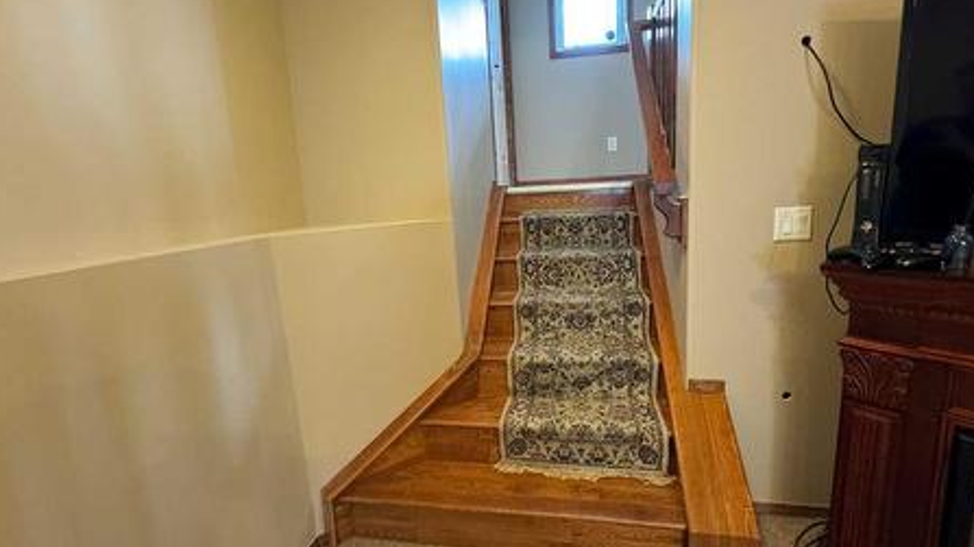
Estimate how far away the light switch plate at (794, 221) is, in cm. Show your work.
Edges: (772, 223), (811, 223)
Physical span: about 12.9 cm
Apparent span = 811 - 772 = 39 px
Focal length: about 490 px
Distance from the camera = focal length * physical span / apparent span = 490 * 12.9 / 39 = 162.1 cm
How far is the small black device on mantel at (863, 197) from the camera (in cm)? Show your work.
Edges: (864, 143), (852, 263)
Physical span: about 31.8 cm
Apparent span = sqrt((864 - 852)^2 + (263 - 143)^2) = 121 px
Distance from the camera = focal length * physical span / apparent span = 490 * 31.8 / 121 = 128.8 cm
